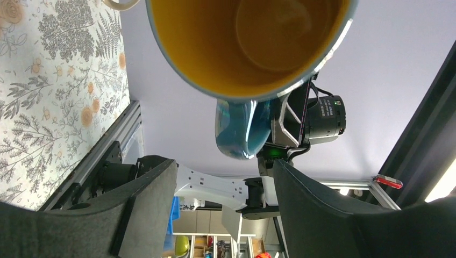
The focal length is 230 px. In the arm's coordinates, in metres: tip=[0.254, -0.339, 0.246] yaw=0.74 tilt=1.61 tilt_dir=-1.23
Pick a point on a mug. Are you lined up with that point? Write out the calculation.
Mug: pixel (246, 48)
Going straight down, the gripper lands: left of the image
Error right in the image: about 0.004 m
Error up in the image: about -0.083 m
Image right, in the arm's axes = (cos(yaw), sin(yaw)) = (cos(0.74), sin(0.74)) = (0.738, 0.674)
Image up, in the arm's axes = (-sin(yaw), cos(yaw)) = (-0.674, 0.738)
Move = error right * image right + error up * image up = 0.004 * (0.738, 0.674) + (-0.083) * (-0.674, 0.738) = (0.059, -0.059) m
Goal = tip + move = (0.254, -0.339) + (0.059, -0.059) = (0.313, -0.398) m
Length of the move = sqrt(0.059^2 + (-0.059)^2) = 0.083 m
Lined up (within 0.02 m)? 0.083 >= 0.02, so no
